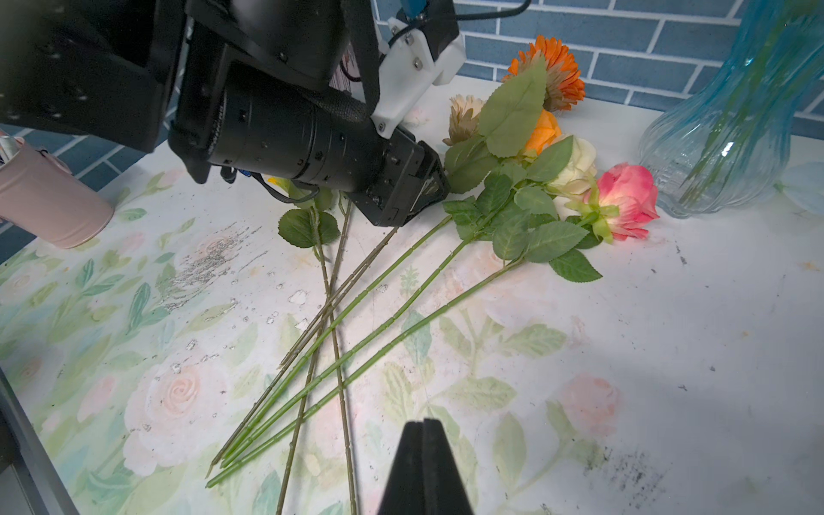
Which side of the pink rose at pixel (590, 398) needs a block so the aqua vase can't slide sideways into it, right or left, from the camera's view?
Right.
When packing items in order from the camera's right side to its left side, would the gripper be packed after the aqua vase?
Yes.
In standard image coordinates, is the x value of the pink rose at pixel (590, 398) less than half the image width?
No.
